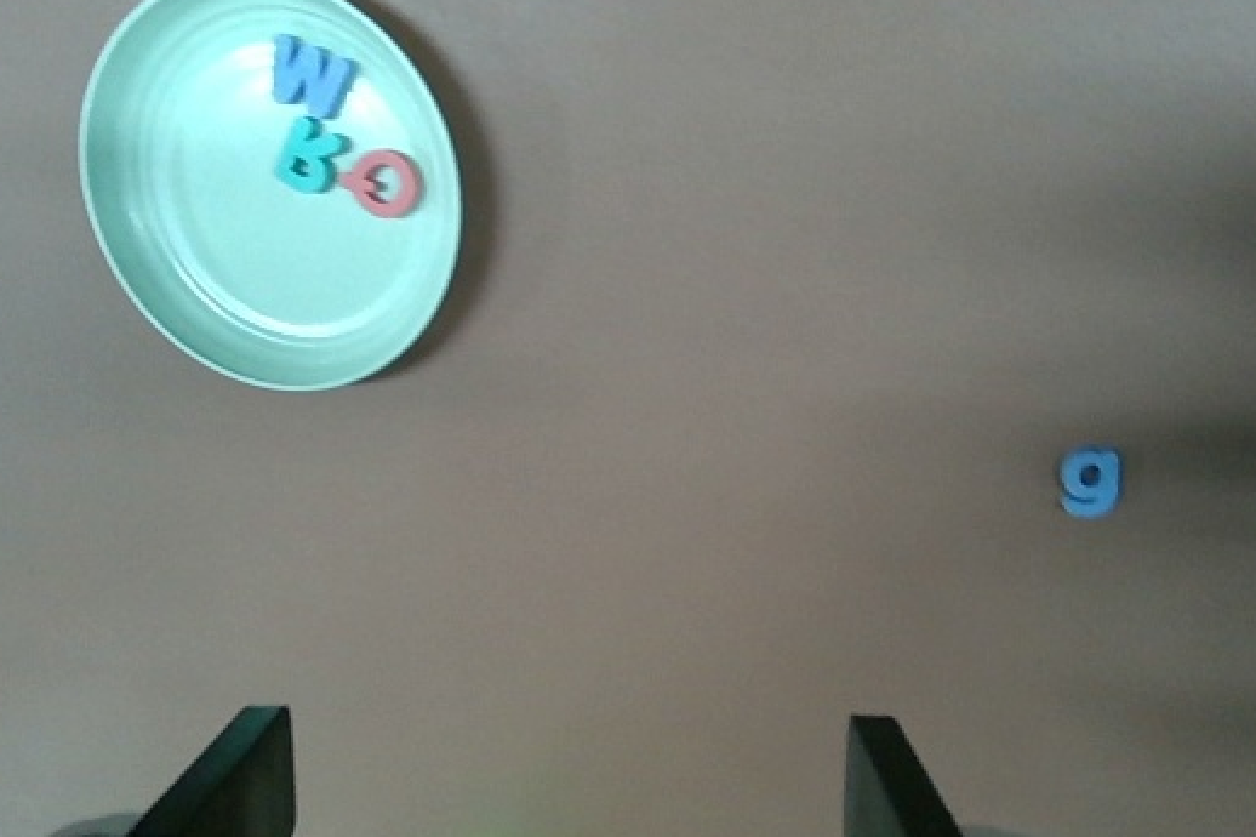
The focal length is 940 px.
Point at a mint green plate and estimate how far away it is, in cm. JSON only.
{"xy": [297, 292], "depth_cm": 48.5}
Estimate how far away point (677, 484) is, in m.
0.484
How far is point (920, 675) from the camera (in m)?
0.493
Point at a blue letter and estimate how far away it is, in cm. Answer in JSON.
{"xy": [309, 69], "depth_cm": 44.1}
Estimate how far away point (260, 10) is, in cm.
43.7
